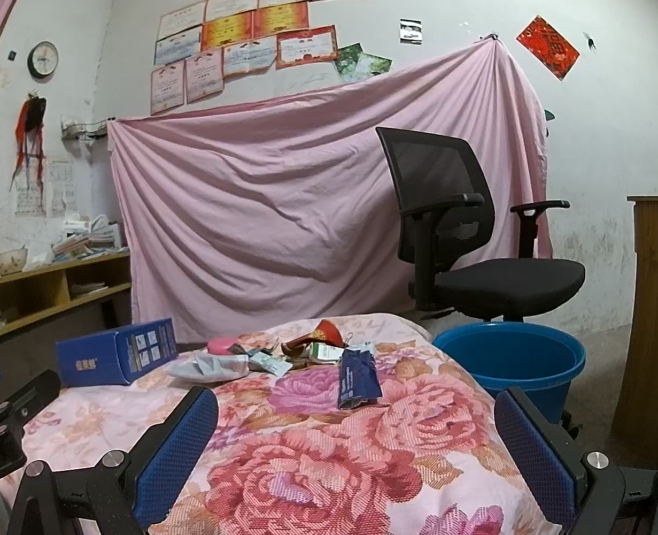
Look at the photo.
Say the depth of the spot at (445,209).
Estimated at 70.8 centimetres.
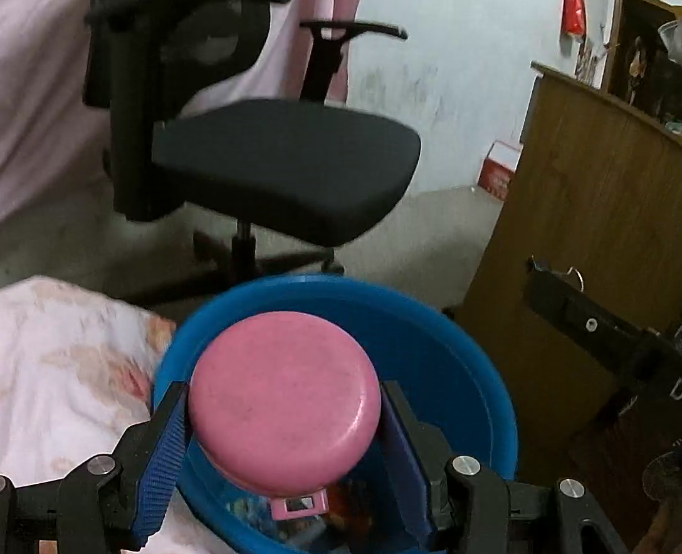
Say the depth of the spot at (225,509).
Estimated at 17.5 centimetres.
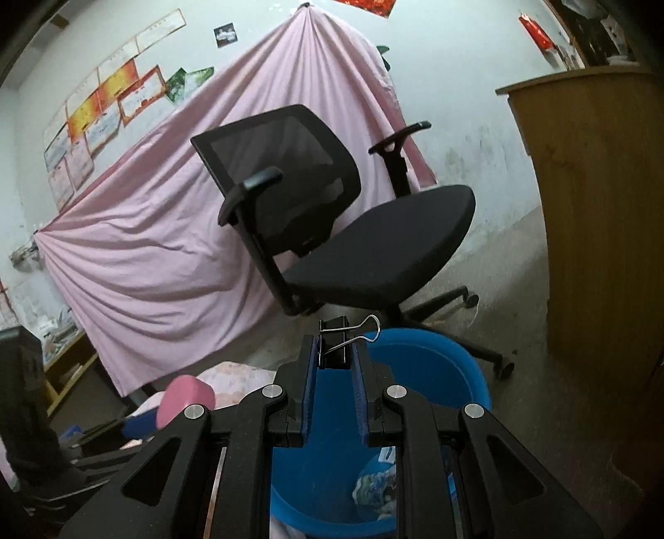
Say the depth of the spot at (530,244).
Estimated at 100.9 centimetres.
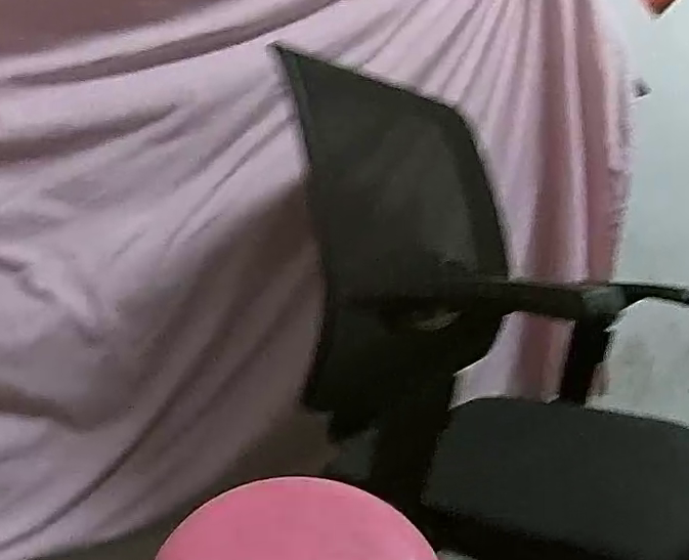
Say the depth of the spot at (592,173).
Estimated at 114.4 centimetres.
